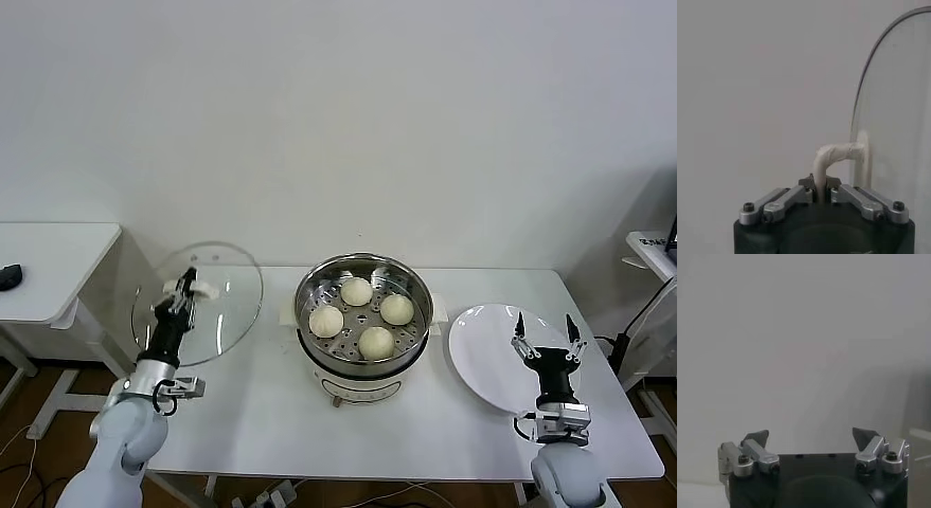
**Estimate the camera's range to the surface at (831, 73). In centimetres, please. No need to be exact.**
Its depth is about 51 cm.

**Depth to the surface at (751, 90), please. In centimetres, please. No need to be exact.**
53 cm from the camera.

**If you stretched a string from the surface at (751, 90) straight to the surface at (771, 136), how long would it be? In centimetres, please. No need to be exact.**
Just about 12 cm.

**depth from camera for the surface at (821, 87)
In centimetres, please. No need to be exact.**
51 cm or so.

